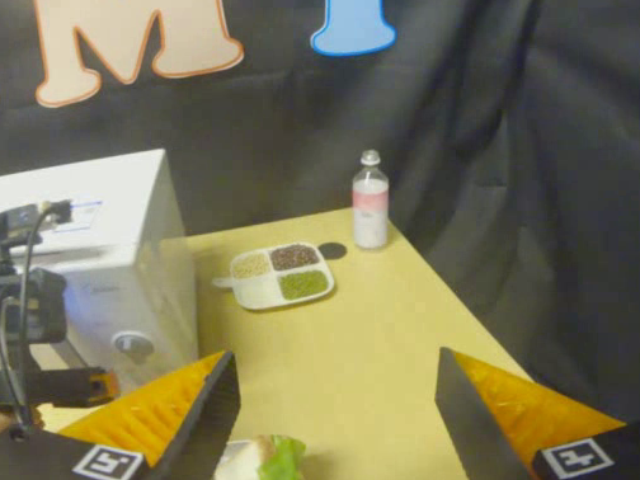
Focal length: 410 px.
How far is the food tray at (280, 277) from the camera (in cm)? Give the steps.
Actual span ≈ 17.0 cm
Edge pixels: (227, 286), (328, 265)
Span in the image = √((328 - 227)² + (286 - 265)²) = 103 px
Depth = focal length × actual span / span in the image = 410 × 17.0 / 103 = 67.7 cm
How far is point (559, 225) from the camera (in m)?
0.820
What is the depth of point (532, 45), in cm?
74.4
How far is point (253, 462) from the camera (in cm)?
27.6
